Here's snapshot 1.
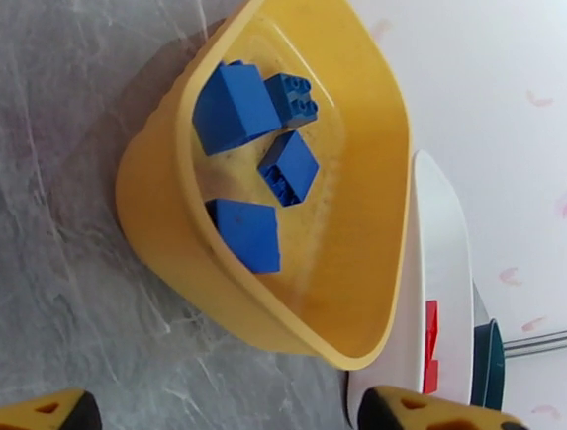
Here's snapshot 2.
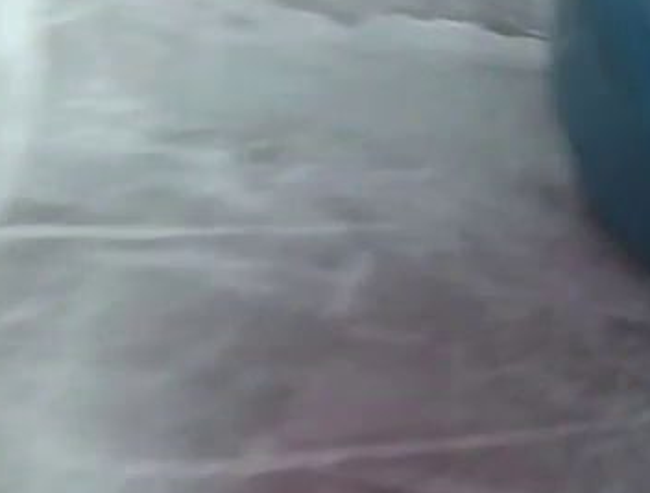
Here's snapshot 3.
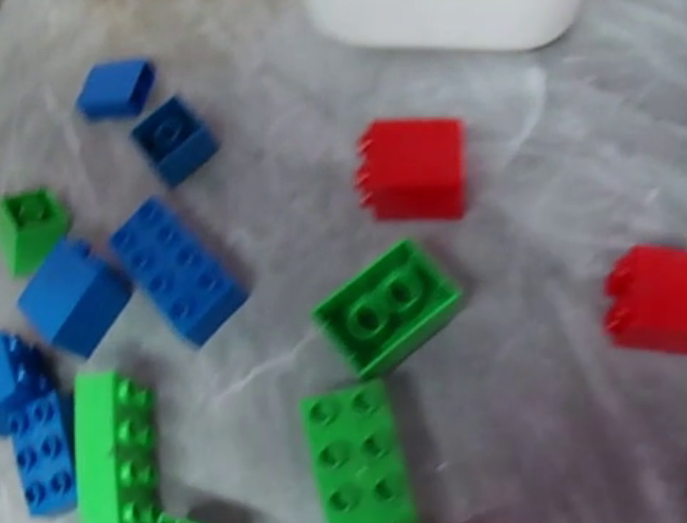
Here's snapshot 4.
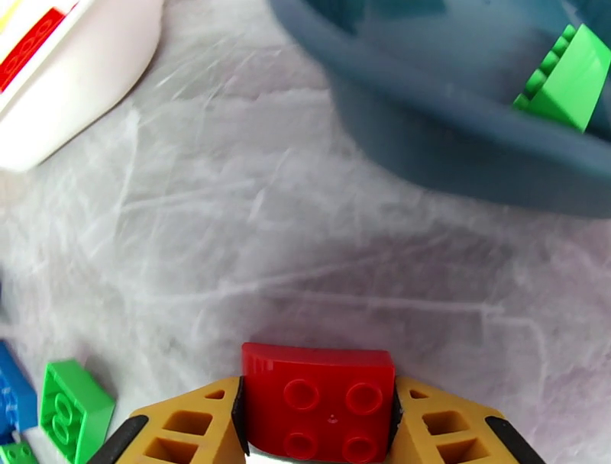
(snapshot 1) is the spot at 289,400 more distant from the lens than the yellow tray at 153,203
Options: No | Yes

Yes

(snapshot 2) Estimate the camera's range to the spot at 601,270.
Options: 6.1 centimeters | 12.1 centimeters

12.1 centimeters

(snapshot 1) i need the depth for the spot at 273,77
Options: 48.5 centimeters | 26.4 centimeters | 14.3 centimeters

26.4 centimeters

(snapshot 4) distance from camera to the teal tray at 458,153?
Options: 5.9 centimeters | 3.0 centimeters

5.9 centimeters

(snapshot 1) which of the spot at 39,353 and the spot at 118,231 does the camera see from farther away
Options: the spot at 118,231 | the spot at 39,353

the spot at 118,231

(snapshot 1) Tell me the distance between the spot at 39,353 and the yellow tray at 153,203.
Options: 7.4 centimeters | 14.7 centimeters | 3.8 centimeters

7.4 centimeters

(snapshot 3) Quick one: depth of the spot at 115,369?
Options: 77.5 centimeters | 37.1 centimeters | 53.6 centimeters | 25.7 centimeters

25.7 centimeters

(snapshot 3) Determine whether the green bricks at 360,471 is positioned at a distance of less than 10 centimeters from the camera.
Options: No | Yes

No

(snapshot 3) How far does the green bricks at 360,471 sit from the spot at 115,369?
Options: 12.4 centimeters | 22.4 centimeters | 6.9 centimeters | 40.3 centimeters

12.4 centimeters

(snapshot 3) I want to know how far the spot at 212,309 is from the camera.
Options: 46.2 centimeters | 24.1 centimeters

24.1 centimeters

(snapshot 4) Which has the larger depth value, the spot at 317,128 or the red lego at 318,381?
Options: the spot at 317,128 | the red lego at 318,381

the spot at 317,128

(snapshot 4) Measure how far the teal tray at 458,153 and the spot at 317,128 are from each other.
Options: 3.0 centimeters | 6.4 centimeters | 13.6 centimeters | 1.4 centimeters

6.4 centimeters

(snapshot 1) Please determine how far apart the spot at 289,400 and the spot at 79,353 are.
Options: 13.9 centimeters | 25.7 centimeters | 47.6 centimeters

13.9 centimeters

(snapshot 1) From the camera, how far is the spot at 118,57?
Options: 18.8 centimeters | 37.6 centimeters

18.8 centimeters

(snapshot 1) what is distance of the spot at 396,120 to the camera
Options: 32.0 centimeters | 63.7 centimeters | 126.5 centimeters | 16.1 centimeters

32.0 centimeters

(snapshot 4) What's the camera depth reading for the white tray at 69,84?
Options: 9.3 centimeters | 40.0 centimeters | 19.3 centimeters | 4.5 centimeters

9.3 centimeters

